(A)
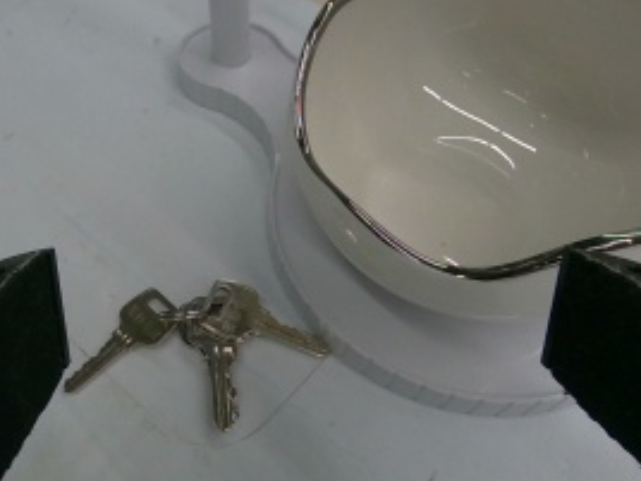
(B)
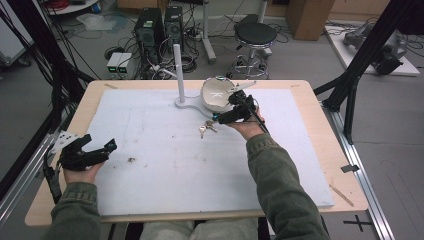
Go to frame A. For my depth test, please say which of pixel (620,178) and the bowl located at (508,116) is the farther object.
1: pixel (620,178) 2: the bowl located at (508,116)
2

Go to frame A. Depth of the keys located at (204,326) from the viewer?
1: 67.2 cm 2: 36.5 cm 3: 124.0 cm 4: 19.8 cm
4

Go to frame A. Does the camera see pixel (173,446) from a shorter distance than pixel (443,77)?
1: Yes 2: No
1

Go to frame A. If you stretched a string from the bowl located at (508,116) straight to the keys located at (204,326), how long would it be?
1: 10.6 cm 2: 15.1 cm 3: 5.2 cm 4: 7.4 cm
2

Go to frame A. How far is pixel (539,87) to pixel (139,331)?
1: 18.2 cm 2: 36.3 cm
1

